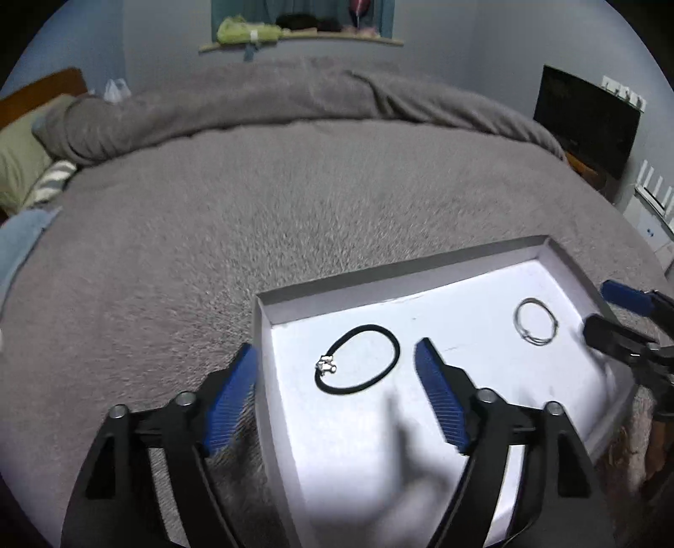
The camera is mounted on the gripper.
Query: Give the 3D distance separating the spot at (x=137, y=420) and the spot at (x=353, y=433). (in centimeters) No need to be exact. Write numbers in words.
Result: twelve centimetres
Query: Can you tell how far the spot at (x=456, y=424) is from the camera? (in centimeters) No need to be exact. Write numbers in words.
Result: seven centimetres
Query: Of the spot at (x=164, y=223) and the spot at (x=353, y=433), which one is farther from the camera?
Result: the spot at (x=164, y=223)
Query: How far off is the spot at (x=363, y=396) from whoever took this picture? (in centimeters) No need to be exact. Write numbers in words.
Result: fifteen centimetres
